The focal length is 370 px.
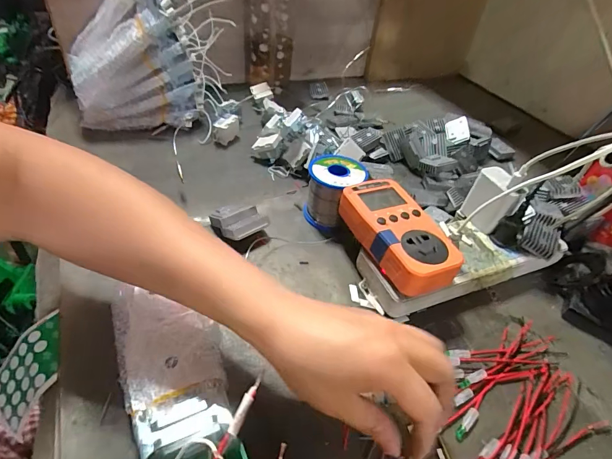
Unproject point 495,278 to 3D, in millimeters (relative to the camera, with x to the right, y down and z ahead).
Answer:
(189, 48, 370)

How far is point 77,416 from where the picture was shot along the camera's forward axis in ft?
0.861

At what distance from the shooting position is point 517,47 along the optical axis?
74.2 centimetres

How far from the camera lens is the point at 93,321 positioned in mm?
317

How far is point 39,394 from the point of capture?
0.283 meters

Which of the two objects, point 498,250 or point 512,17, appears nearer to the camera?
point 498,250

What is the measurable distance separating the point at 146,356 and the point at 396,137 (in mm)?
438

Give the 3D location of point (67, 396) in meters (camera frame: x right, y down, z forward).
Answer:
(-0.174, 0.122, 0.271)

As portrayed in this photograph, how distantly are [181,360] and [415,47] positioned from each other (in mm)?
756

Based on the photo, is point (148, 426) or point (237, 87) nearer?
point (148, 426)

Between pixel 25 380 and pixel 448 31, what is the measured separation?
87.9 cm

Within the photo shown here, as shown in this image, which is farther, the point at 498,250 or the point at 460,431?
the point at 498,250

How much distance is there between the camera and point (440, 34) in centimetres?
76.9

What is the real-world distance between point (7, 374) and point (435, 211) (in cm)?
45.4

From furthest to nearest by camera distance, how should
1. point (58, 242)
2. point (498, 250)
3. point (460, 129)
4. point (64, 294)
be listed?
point (460, 129) → point (498, 250) → point (64, 294) → point (58, 242)

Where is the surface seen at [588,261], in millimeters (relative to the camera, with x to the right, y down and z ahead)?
(305, 34, 400)

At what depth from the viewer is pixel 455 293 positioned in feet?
1.178

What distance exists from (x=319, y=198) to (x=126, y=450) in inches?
11.14

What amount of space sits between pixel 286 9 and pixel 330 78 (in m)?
0.193

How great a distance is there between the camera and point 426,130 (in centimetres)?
59.4

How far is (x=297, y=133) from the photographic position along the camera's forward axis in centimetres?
48.2

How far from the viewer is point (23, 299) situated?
85.2 centimetres

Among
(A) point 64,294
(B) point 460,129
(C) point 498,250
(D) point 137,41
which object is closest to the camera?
(A) point 64,294
